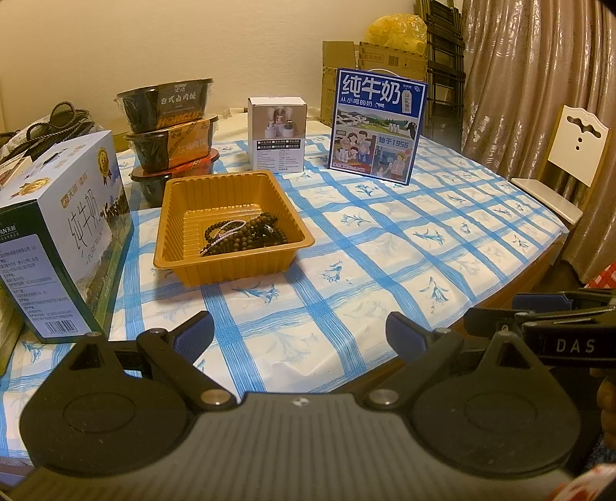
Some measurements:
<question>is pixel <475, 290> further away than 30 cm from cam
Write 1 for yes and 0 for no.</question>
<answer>1</answer>
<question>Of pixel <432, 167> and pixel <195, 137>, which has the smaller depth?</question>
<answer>Pixel <195, 137></answer>
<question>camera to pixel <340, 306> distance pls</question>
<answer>~38.1 cm</answer>
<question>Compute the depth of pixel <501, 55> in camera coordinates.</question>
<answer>~128.5 cm</answer>
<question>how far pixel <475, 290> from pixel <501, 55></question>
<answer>~197.2 cm</answer>
